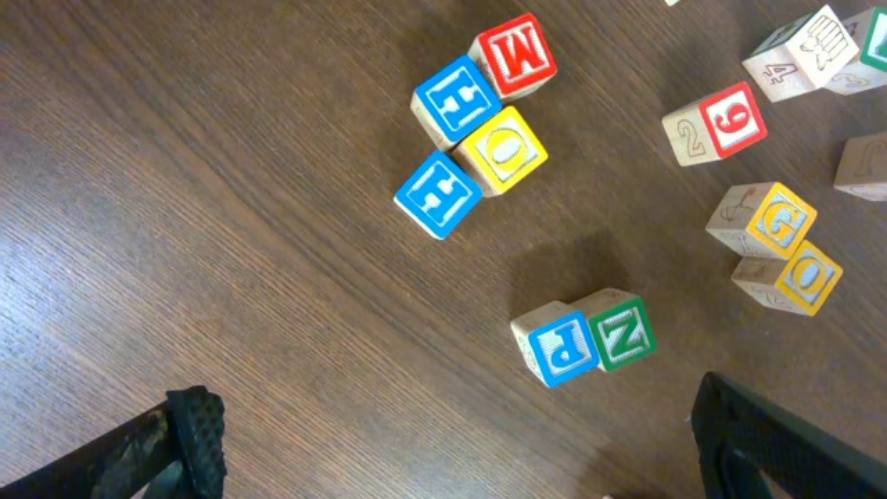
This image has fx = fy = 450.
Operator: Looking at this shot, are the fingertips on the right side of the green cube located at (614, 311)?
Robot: no
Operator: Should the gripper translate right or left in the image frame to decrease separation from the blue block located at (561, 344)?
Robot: right
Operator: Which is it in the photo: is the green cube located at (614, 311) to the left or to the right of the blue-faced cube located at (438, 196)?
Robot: right
